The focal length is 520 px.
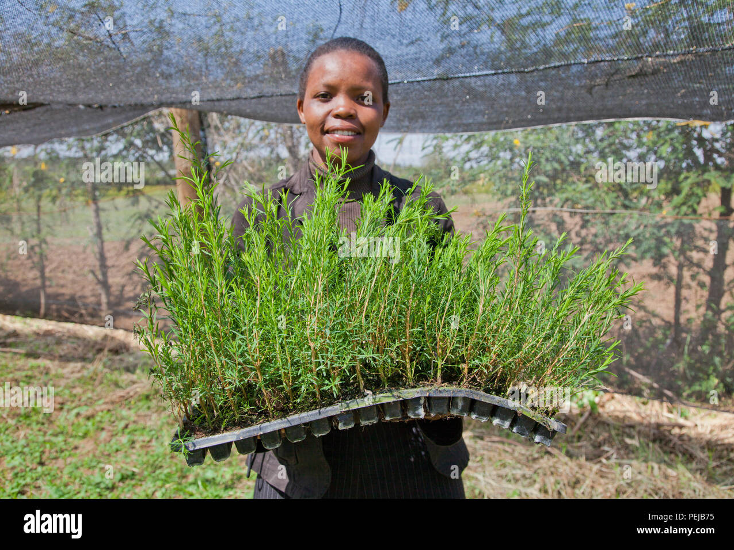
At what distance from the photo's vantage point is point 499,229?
1.30 metres

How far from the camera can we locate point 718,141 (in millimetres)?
3452

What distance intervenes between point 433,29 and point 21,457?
3.97 meters

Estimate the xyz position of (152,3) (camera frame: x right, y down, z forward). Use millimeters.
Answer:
(-1183, -1502, 2880)

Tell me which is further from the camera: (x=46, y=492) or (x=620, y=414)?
(x=620, y=414)

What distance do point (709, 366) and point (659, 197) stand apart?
3.93ft

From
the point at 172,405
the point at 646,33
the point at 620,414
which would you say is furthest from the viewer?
the point at 620,414

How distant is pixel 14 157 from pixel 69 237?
1049 mm

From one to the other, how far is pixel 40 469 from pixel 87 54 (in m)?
2.79

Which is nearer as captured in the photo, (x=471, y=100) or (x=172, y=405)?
(x=172, y=405)

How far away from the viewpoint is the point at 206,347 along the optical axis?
1.23 m

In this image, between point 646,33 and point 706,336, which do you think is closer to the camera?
point 646,33

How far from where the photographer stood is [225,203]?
4767 mm

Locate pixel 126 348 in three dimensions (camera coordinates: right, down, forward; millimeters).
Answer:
(-2475, 762, 5365)

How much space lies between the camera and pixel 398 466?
1.70 m

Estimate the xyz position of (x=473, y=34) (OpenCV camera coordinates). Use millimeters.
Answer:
(583, -1314, 2844)

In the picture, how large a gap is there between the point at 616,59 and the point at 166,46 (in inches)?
103

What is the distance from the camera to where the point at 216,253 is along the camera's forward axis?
1.17 m

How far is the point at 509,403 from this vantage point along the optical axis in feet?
4.01

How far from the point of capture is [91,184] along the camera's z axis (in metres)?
5.26

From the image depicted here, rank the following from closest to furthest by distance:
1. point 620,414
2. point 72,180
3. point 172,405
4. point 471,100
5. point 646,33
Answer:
point 172,405 → point 646,33 → point 471,100 → point 620,414 → point 72,180

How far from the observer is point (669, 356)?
3609 mm

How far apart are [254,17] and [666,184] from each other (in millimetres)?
2937
